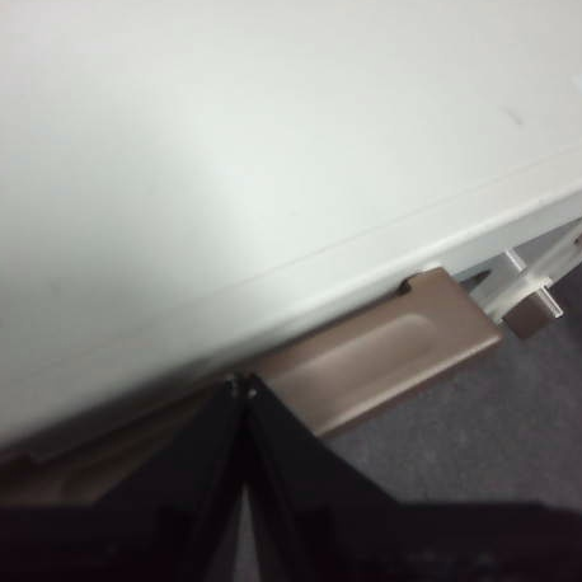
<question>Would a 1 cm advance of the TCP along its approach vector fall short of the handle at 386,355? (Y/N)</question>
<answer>Y</answer>
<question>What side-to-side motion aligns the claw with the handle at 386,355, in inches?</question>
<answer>right: 1.4 in</answer>
